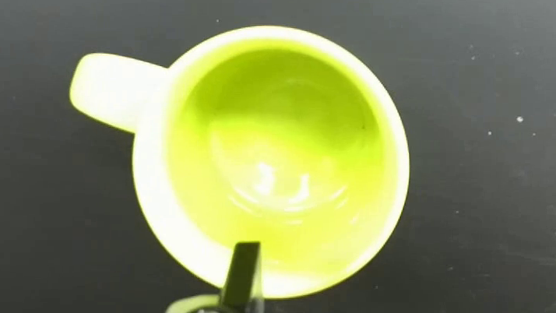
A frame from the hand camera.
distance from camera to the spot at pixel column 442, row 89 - 26.2 centimeters
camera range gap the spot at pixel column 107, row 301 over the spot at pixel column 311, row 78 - 6.9 centimeters
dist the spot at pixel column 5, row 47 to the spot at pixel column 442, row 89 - 20.4 centimeters
